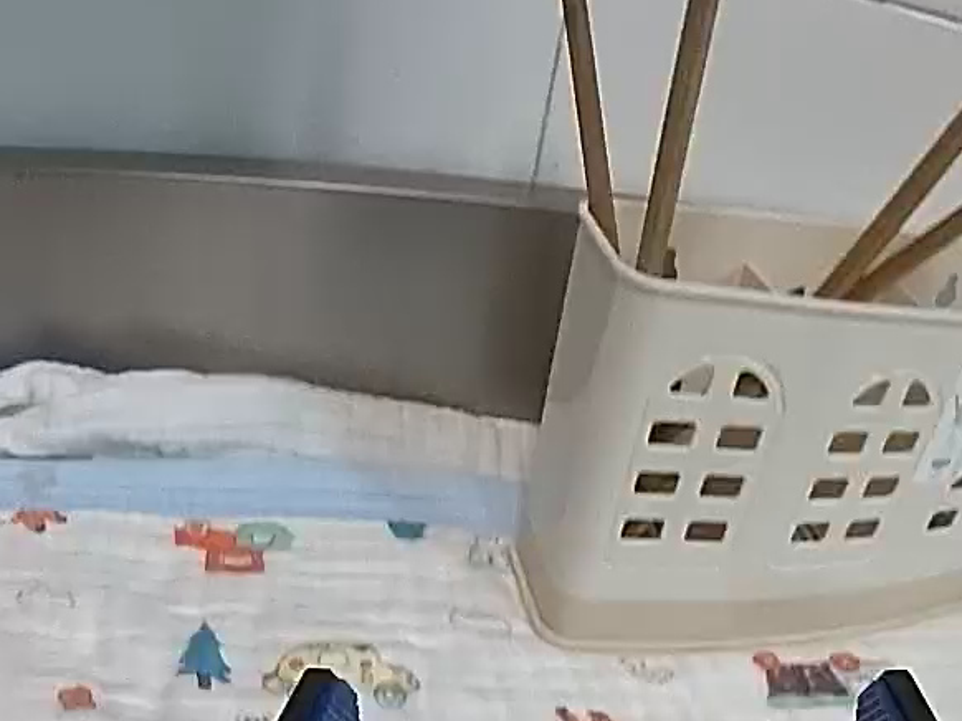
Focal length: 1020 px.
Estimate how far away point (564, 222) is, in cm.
40.6
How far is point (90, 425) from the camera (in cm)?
36.9
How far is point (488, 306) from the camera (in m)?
0.42
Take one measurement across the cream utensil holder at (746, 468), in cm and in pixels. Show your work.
Physical size: about 15.5 cm
Edges: (768, 642), (820, 225)
Size in the image = sqrt((820 - 768)^2 + (642 - 225)^2) = 420 px
